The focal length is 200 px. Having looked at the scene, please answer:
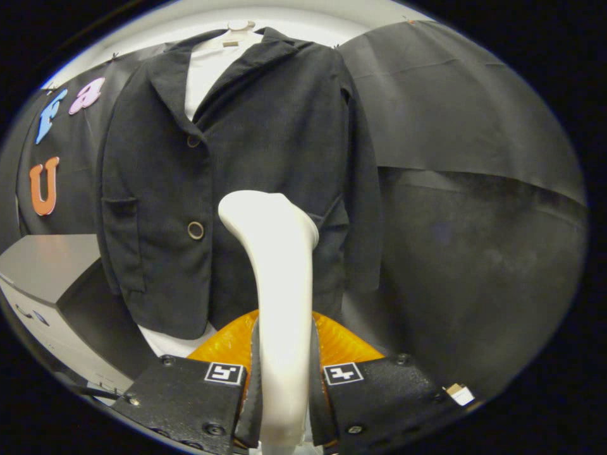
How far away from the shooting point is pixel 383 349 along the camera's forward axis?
1.807 feet

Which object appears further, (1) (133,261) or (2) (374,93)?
(2) (374,93)

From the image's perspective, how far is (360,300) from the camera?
65.6 cm

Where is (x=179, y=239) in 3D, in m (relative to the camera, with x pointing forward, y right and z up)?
(0.222, -0.154, -0.017)

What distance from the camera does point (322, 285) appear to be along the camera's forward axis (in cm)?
26.6

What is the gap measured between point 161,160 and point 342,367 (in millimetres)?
286

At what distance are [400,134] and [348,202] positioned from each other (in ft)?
1.16

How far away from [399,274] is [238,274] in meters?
0.45

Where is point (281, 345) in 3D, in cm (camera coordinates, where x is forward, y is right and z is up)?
(9.2, -1.1, -7.3)

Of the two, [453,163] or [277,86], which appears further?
[453,163]

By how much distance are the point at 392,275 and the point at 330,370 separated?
54.3cm

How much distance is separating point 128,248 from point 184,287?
0.365 ft

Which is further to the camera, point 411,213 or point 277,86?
point 411,213

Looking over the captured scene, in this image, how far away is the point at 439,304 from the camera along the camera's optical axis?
0.40m

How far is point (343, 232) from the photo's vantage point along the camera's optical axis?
0.895ft

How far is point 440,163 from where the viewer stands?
0.37 m

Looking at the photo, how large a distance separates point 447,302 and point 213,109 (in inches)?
24.98

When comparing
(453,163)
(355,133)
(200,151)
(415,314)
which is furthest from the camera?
(415,314)

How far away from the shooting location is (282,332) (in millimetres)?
98

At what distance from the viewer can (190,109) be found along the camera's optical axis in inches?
7.69

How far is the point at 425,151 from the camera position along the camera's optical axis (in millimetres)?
396

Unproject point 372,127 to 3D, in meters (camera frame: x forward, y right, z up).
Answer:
(0.525, 0.214, 0.347)

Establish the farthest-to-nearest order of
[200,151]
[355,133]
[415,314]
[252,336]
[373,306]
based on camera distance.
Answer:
[373,306], [415,314], [355,133], [200,151], [252,336]
